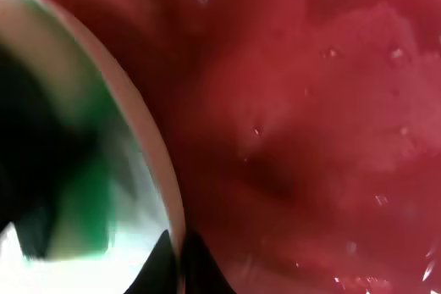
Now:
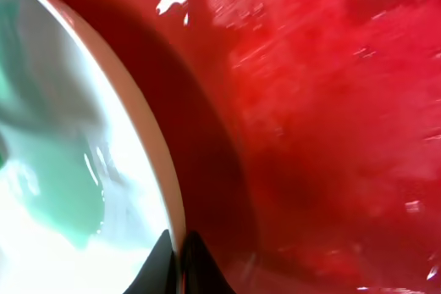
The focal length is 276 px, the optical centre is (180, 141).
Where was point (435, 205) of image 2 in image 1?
[397, 197]
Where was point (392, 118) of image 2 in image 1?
[354, 114]
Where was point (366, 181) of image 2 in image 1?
[333, 176]
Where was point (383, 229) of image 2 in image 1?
[351, 222]
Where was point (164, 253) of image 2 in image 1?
on the gripper
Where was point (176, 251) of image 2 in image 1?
on the gripper
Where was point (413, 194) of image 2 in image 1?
[377, 187]
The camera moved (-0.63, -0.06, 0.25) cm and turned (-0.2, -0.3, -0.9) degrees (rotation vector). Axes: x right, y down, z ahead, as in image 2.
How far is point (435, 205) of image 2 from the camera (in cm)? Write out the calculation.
Same point in image 1: (397, 197)
Lens distortion: small
Without the rotation = (397, 197) rotated by (0.2, 0.3, 0.9) degrees = (398, 200)
Disparity in x = 398 − 435 = -37 px
Pixels from centre = 398 − 180 = 218 px
Depth = (focal length × move right − pixels from centre × move ahead) ÷ disparity = (276 × (-0.63) − 218 × 0.25) ÷ (-37) = (-173.88 − 54.5) ÷ (-37) = -228.38 ÷ (-37) = 6.2 cm
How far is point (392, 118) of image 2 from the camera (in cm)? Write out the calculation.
Same point in image 1: (354, 114)
Lens distortion: small
Without the rotation = (354, 114) rotated by (0.2, 0.3, 0.9) degrees = (356, 116)
Disparity in x = 356 − 392 = -36 px
Pixels from centre = 356 − 180 = 176 px
Depth = (focal length × move right − pixels from centre × move ahead) ÷ disparity = (276 × (-0.63) − 176 × 0.25) ÷ (-36) = (-173.88 − 44) ÷ (-36) = -217.88 ÷ (-36) = 6.1 cm
